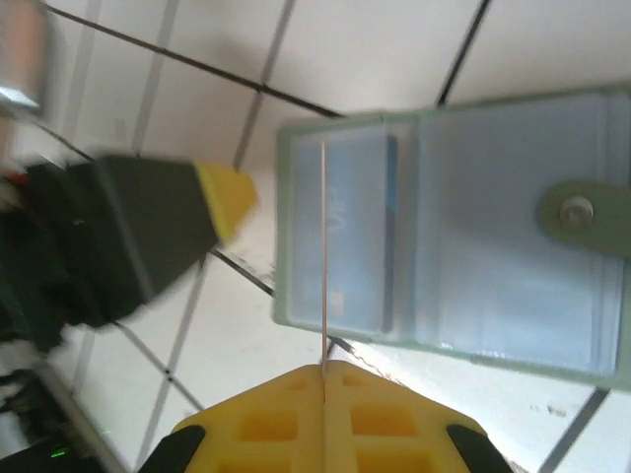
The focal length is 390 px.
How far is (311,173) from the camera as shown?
0.200 m

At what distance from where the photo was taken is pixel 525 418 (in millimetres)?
149

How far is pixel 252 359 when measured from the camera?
0.226m

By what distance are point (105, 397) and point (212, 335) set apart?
14.6cm

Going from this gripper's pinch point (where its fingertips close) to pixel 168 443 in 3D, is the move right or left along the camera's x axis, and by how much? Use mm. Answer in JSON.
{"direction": "left", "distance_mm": 25}

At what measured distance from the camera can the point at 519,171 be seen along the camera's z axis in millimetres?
148

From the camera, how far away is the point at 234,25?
0.226m

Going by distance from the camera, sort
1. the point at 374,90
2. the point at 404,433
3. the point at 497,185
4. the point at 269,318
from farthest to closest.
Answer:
the point at 269,318 > the point at 374,90 > the point at 497,185 > the point at 404,433

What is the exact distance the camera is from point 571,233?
0.441 ft

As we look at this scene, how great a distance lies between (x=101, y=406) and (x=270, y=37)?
1.022 ft

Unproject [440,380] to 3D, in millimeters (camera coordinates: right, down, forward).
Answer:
(54, 61, 168)

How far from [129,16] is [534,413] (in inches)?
13.58

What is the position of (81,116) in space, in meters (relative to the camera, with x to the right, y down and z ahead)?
(-0.195, -0.104, 0.323)

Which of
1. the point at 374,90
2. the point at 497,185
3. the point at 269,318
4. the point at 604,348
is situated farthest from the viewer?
the point at 269,318

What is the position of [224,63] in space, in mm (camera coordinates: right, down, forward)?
(-54, -106, 231)

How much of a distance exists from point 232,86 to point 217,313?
137 mm

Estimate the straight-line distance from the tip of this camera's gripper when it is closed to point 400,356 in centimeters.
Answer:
9.4

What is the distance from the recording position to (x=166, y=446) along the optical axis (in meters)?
0.058

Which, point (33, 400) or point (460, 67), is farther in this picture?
point (33, 400)

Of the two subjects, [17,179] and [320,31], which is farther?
[320,31]

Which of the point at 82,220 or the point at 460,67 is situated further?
the point at 460,67

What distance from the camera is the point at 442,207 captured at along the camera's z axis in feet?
0.528

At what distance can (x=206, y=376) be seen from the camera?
0.248 metres

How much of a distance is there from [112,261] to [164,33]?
0.631 ft

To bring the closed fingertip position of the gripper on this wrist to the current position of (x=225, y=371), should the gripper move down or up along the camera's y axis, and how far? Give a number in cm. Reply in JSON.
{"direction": "down", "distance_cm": 4.6}

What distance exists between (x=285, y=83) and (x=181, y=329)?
0.170 meters

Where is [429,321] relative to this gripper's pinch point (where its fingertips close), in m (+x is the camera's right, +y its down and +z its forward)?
(0.046, 0.000, 0.070)
